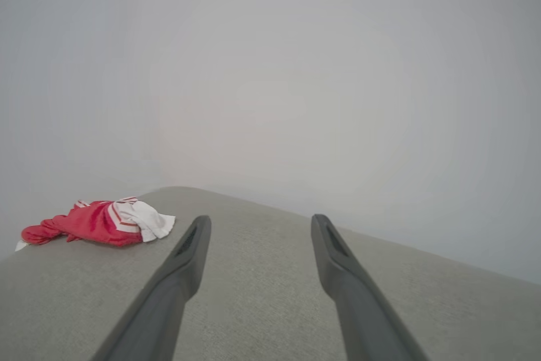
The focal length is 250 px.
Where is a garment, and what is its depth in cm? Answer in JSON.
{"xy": [121, 223], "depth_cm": 39.4}
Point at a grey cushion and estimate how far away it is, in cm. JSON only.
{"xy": [36, 311], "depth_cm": 30.5}
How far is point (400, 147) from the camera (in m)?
0.46
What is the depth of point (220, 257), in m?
0.36
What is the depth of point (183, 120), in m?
0.74
